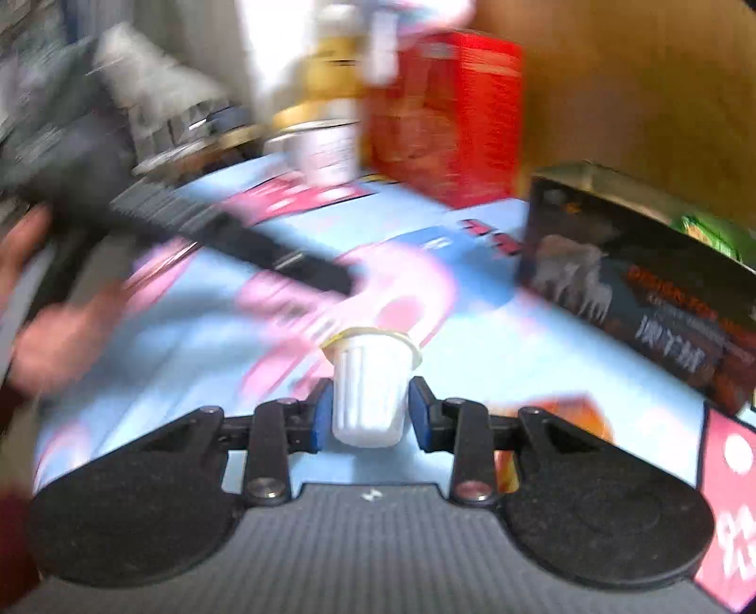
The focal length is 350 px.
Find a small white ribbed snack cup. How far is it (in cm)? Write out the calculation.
Pixel: (369, 378)
Endpoints: (371, 327), (371, 448)
Size in pixels = 448 - 327 = 121 px
Physical size ~ 4.4 cm
Distance from the camera = focal length * physical size / size in pixels = 350 * 4.4 / 121 = 12.7 cm
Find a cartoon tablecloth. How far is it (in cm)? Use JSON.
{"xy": [497, 359], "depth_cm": 18.2}
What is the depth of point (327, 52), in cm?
43.4
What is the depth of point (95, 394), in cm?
18.2
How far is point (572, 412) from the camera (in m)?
0.15
